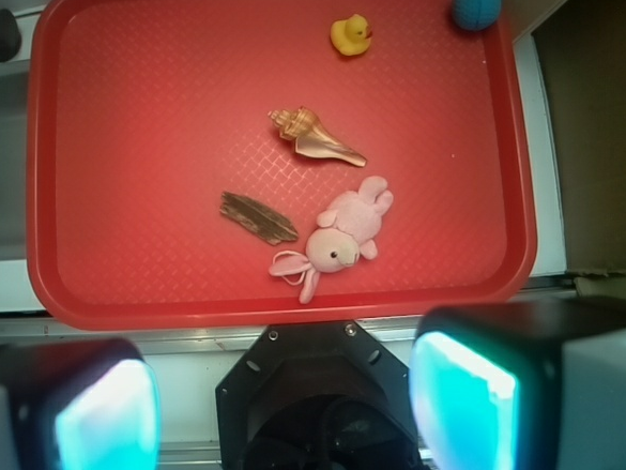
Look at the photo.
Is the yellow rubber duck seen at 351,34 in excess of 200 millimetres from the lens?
Yes
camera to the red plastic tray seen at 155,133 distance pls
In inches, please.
Around 11.1 inches.
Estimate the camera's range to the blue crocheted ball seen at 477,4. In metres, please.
I'd say 0.278 metres.
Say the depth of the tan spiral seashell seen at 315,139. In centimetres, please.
Roughly 27.0 centimetres from the viewpoint.
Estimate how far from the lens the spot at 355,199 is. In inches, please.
10.4 inches or so.
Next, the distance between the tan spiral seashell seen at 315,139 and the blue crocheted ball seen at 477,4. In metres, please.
roughly 0.175 metres
